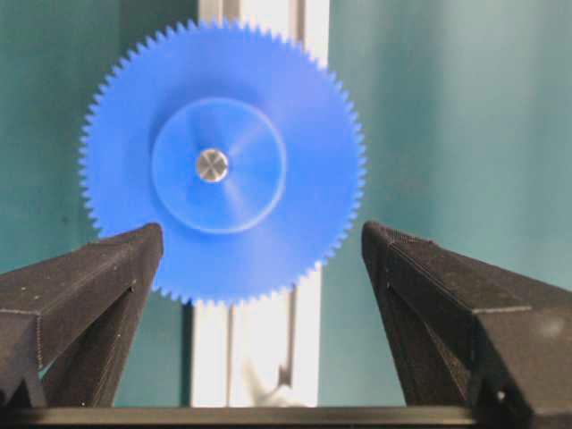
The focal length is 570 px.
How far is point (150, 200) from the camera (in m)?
0.23
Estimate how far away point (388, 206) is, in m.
0.29
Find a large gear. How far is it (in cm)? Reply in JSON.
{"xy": [222, 165], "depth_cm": 21.1}
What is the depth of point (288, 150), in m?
0.23
